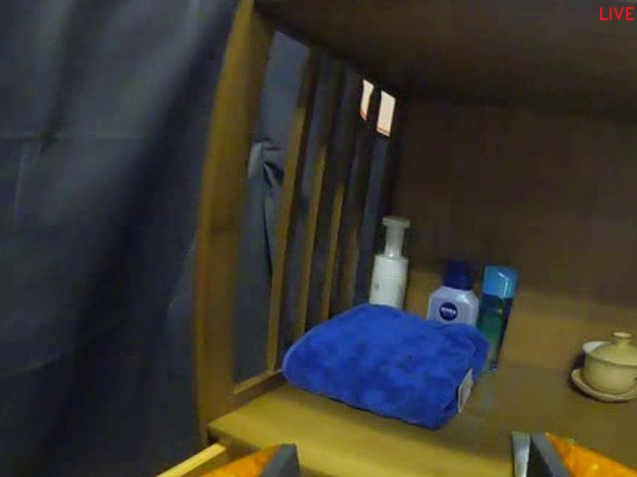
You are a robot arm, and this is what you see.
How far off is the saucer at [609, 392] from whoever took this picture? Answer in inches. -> approximately 17.9 in
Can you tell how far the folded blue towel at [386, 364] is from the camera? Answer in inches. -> approximately 17.8 in
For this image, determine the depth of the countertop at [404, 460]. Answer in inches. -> approximately 14.0 in
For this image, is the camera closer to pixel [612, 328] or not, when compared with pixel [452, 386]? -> no
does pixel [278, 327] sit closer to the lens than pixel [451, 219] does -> yes
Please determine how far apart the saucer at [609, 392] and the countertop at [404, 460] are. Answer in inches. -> approximately 11.1 in
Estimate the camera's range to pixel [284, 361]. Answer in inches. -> approximately 19.3 in
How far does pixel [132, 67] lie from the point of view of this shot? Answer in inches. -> approximately 35.6 in
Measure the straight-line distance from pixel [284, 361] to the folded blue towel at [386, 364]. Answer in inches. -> approximately 4.3 in
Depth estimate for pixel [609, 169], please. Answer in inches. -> approximately 20.1 in
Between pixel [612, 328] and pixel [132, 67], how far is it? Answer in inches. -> approximately 40.0 in
